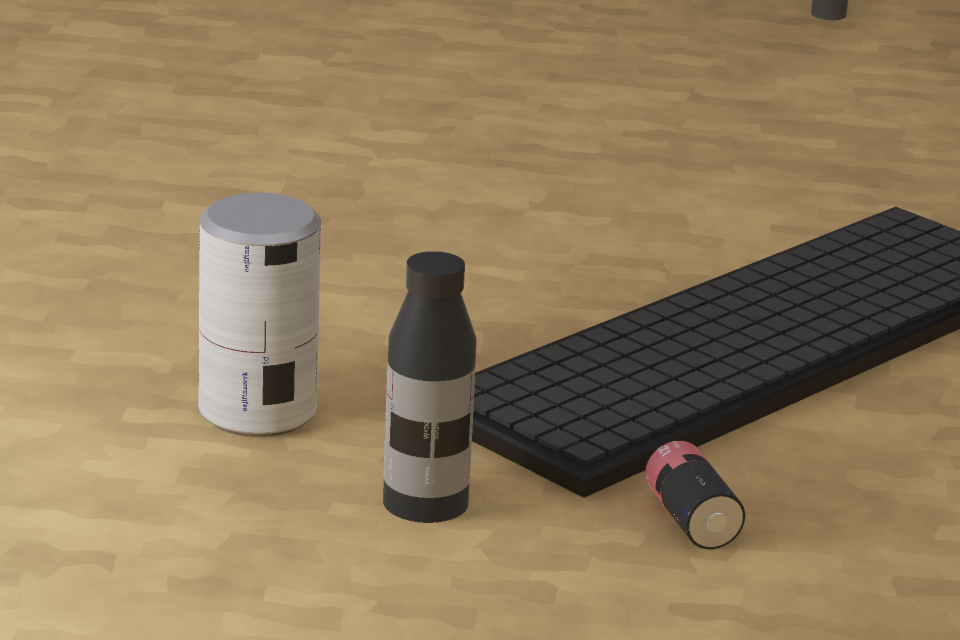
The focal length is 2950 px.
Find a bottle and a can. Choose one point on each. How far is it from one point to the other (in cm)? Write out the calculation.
Bottle: pixel (430, 394), depth ≈ 151.6 cm
Can: pixel (259, 313), depth ≈ 159.1 cm
Difference in the image plane ≈ 10.3 cm
Depth difference = 159.1 - 151.6 = 7.5 cm
Distance = √(difference in the image plane² + depth difference²) = √(10.3² + 7.5²) = 12.7 cm
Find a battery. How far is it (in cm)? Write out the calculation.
Location: (695, 495)
Edge pixels: (670, 513), (719, 476)
Span in the image = √((719 - 670)² + (513 - 476)²) = 61 px
Physical span ≈ 3.2 cm
Depth = focal length · physical span / span in the image = 2950 · 3.2 / 61 = 154.8 cm
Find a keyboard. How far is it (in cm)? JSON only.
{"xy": [721, 352], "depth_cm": 171.3}
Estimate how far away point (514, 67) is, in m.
2.18
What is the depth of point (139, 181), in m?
1.95
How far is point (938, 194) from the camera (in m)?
1.99
